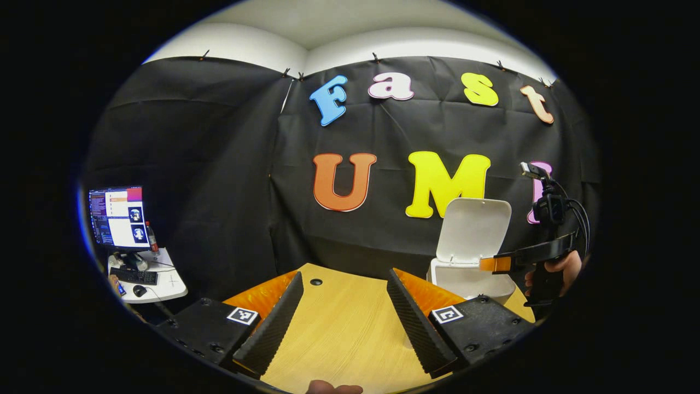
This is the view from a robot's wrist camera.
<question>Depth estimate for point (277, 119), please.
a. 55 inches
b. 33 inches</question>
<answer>b. 33 inches</answer>
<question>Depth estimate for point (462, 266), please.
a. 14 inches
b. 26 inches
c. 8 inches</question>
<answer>a. 14 inches</answer>
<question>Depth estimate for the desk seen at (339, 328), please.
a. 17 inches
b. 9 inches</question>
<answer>a. 17 inches</answer>
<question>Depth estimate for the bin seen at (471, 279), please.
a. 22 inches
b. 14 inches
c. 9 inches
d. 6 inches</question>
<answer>b. 14 inches</answer>
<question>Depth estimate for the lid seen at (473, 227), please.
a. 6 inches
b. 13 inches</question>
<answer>b. 13 inches</answer>
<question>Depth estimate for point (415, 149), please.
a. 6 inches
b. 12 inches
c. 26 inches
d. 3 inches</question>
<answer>c. 26 inches</answer>
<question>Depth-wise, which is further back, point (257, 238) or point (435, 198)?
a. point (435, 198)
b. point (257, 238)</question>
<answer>b. point (257, 238)</answer>
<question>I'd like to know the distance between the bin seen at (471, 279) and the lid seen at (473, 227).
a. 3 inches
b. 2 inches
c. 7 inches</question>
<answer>c. 7 inches</answer>
